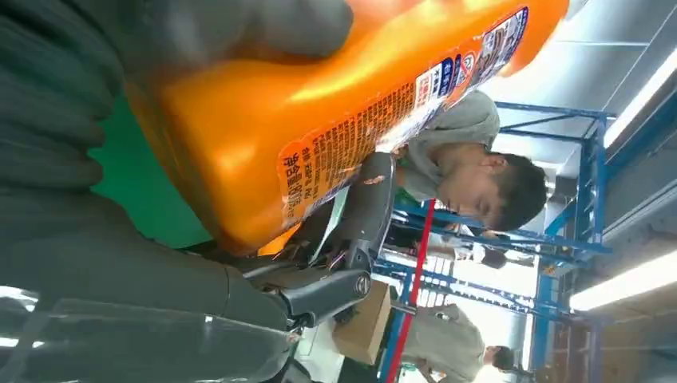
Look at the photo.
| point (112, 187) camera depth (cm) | 27.6 |
